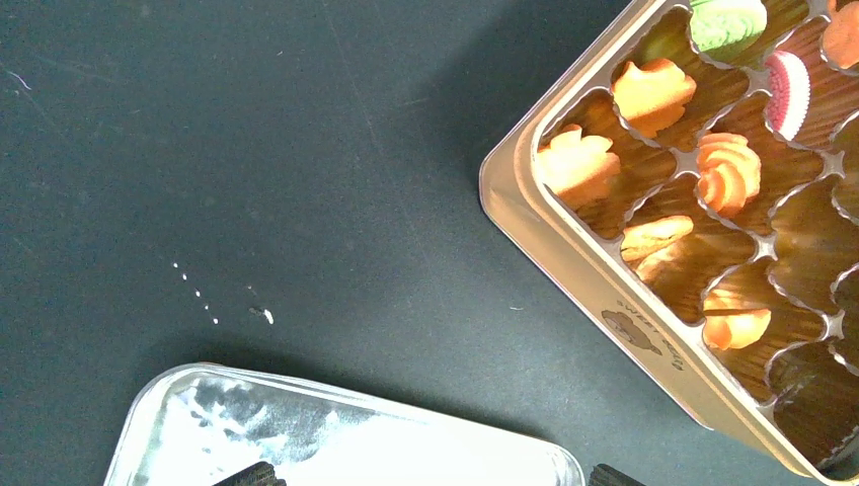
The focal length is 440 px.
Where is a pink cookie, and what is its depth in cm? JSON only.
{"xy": [788, 73], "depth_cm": 17.0}
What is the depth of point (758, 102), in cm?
16.2
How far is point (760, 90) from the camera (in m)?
0.156
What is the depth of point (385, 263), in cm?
18.6
